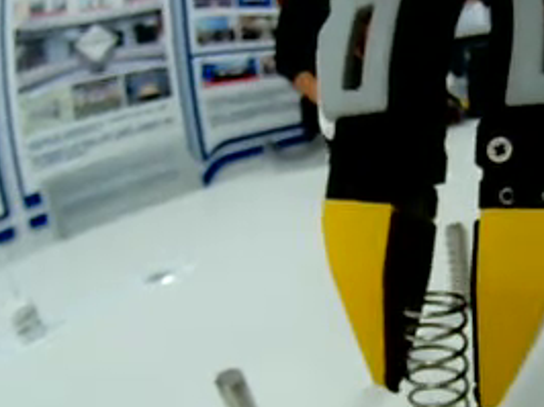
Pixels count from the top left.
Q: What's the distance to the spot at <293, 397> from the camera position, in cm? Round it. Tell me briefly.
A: The spot at <293, 397> sits 22cm from the camera.
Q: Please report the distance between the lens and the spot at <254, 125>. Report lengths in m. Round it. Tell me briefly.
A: The range from the camera to the spot at <254, 125> is 2.58m.
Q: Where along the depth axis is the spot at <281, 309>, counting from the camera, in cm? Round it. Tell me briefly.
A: The range from the camera to the spot at <281, 309> is 33cm.
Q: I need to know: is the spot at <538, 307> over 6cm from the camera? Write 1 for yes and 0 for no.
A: 1
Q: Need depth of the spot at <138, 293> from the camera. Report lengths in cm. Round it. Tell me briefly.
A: From where the picture was taken, the spot at <138, 293> is about 46cm away.
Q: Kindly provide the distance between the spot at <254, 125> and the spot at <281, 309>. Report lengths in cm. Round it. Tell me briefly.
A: The vector from the spot at <254, 125> to the spot at <281, 309> has a length of 232cm.
